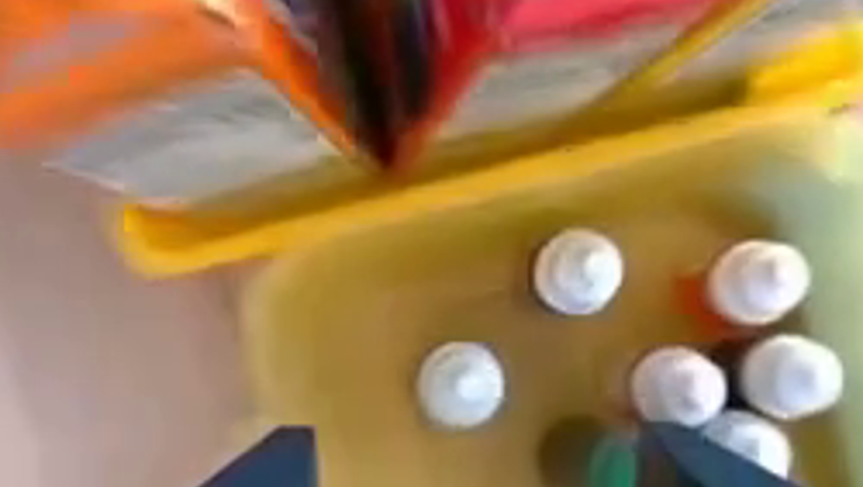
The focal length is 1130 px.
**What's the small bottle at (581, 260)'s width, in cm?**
1.9 cm.

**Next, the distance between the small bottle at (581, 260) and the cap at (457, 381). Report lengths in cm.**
3.7 cm.

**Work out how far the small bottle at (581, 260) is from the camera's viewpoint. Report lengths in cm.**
22.9 cm.

